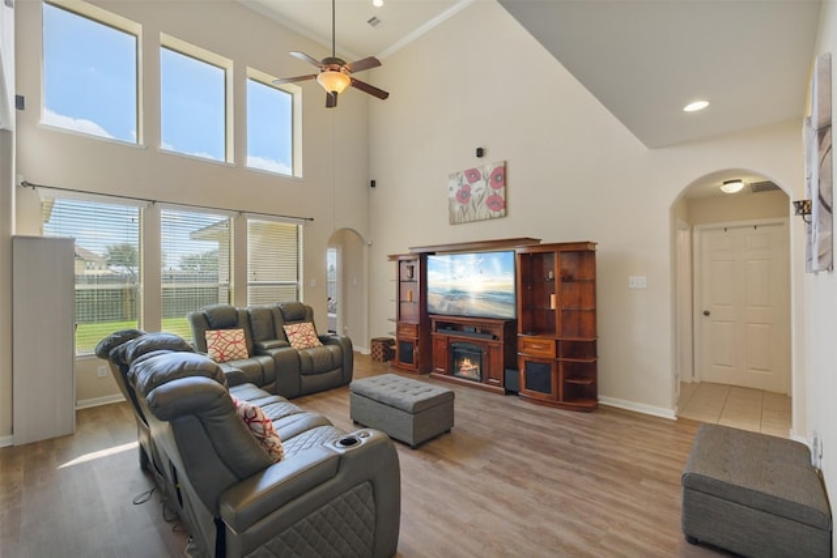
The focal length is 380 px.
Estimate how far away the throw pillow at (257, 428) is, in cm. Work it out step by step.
Endpoints: (230, 395), (281, 460)
True size ~ 37.5 cm
Size in pixels = sqrt((281 - 230)**2 + (460 - 395)**2) = 83 px
Depth = focal length * true size / size in pixels = 380 * 37.5 / 83 = 171.7 cm
